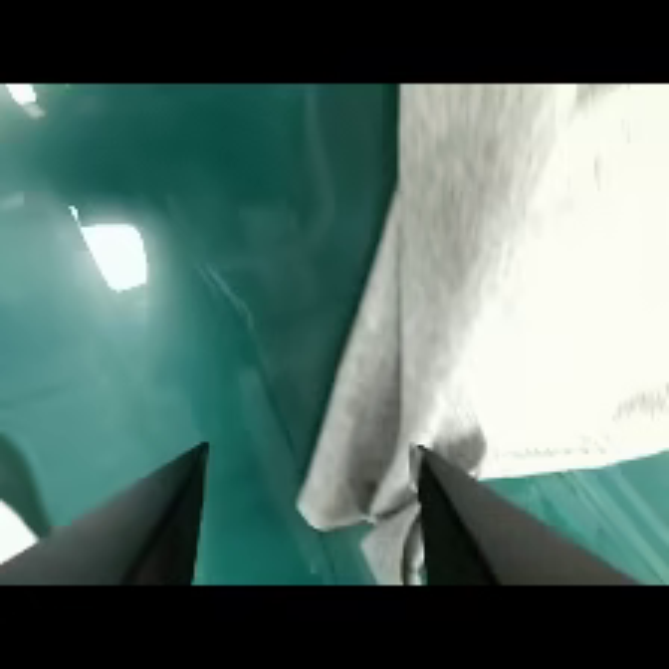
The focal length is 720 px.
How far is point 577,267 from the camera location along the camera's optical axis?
9.97 inches

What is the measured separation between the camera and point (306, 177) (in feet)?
0.714

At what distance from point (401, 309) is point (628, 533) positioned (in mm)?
190

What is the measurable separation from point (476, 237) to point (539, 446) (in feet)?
0.355

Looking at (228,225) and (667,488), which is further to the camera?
(667,488)

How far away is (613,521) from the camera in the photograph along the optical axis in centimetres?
34.1

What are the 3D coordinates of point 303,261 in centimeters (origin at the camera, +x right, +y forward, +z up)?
(-0.3, 23.3, 2.8)

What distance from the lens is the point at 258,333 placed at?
24.4 cm

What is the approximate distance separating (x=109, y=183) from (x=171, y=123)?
1.00 inches

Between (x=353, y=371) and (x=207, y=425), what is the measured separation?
0.057 m

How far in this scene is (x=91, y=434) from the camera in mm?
253

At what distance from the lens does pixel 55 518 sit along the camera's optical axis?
0.881ft

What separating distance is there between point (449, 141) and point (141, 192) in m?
0.093

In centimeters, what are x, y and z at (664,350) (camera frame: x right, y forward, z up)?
(13.9, 28.3, -0.2)

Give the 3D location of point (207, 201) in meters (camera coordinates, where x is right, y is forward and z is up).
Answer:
(-0.031, 0.216, 0.044)

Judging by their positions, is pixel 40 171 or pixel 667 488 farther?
pixel 667 488

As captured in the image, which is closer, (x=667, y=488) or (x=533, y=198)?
(x=533, y=198)

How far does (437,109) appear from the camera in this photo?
212 mm

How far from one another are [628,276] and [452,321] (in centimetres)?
6.9

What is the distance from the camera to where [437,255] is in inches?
9.33

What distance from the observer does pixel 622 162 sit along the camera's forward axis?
23.4 cm
